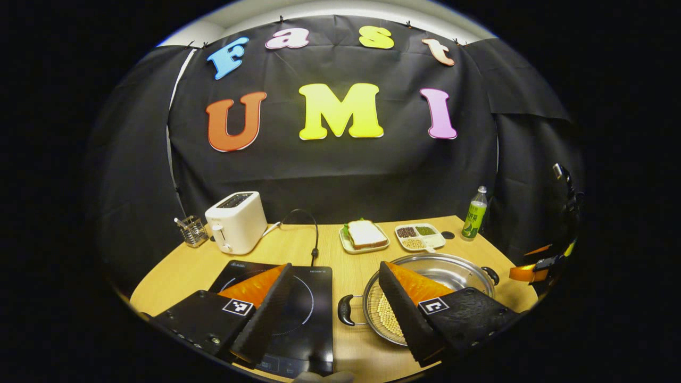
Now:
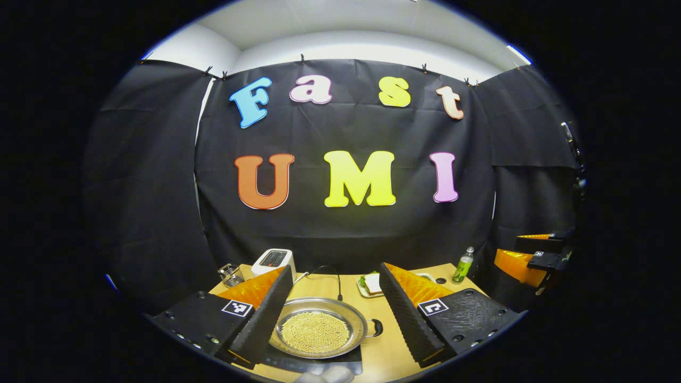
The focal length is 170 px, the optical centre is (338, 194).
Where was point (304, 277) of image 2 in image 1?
[275, 228]
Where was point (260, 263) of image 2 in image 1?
[219, 206]
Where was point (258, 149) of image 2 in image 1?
[230, 93]
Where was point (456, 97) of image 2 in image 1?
[444, 48]
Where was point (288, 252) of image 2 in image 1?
[254, 193]
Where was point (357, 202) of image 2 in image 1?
[338, 133]
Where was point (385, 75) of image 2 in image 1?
[366, 25]
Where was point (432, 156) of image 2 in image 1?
[422, 91]
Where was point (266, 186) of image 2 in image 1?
[236, 126]
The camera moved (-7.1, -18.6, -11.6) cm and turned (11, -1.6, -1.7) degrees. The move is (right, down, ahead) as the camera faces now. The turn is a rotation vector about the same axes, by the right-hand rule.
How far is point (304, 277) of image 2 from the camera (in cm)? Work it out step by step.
In image 1: (275, 228)
Lens distortion: too large to triangulate
Depth ≈ 70.8 cm
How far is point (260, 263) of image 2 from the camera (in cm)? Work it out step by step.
In image 1: (219, 206)
Lens distortion: too large to triangulate
Depth ≈ 55.6 cm
